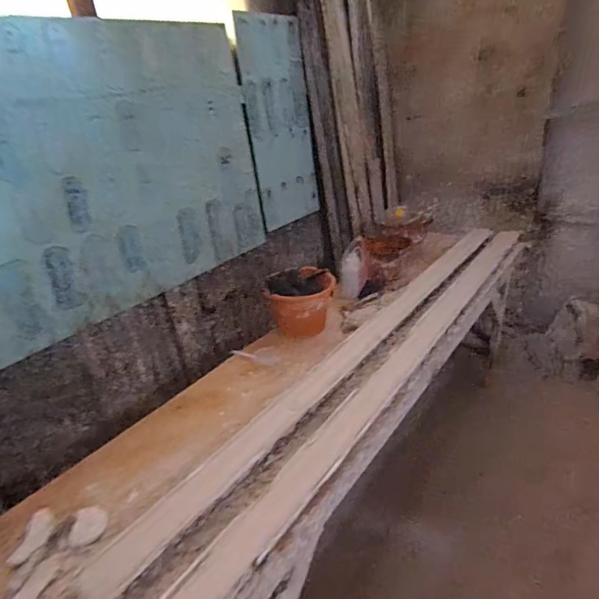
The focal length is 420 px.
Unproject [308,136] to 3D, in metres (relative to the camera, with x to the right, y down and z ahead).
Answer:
(0.047, -0.864, 2.213)

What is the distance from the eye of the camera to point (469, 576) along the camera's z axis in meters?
1.666

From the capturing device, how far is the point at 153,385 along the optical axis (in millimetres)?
1869

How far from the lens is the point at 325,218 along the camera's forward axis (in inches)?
95.40

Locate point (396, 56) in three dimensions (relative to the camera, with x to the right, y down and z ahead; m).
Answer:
(0.557, -1.391, 2.399)

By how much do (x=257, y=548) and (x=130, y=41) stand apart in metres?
1.549

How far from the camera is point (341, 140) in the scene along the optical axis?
7.129ft

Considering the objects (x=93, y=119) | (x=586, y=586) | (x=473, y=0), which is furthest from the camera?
(x=473, y=0)

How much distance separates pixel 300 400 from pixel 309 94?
64.43 inches

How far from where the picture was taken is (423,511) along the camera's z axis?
1.876m

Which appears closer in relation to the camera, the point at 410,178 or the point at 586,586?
the point at 586,586

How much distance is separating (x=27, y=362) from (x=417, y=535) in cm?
168.9

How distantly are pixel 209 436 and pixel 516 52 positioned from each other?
7.563 feet

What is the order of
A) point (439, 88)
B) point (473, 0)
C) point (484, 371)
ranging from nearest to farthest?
point (473, 0), point (439, 88), point (484, 371)

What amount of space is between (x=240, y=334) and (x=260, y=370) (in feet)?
2.596

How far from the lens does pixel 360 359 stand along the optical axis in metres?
1.356

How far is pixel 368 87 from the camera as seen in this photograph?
2.322m

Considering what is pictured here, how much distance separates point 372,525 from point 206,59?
2076mm

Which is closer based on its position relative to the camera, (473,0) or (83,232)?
(83,232)

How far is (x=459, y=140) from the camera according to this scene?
8.034 feet

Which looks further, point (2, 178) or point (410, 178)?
point (410, 178)

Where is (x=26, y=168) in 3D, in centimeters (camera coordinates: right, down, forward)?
(-80.7, -38.6, 123.6)

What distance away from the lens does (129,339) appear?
1706 mm
